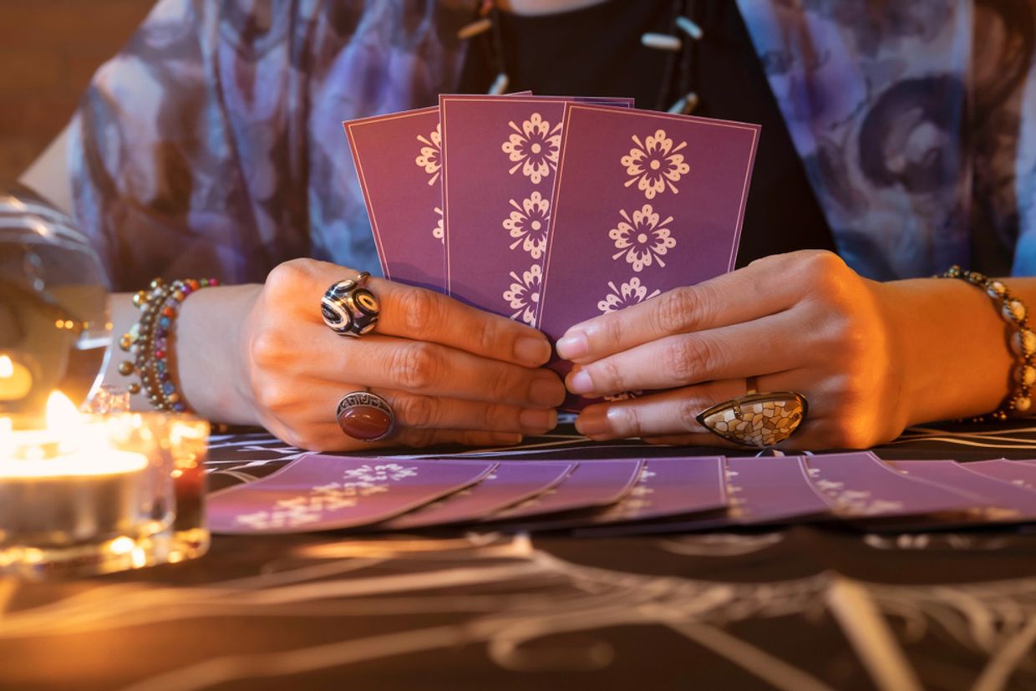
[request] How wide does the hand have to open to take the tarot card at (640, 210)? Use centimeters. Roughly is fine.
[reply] 7 centimeters.
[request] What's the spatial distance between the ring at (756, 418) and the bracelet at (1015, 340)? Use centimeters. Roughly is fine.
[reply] 14 centimeters.
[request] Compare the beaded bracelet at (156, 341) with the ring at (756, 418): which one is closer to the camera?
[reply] The ring.
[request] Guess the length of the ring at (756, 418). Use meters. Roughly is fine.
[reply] 0.03 meters.
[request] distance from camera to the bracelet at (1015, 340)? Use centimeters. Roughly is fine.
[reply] 53 centimeters.
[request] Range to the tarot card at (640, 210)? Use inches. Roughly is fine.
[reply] 19 inches.
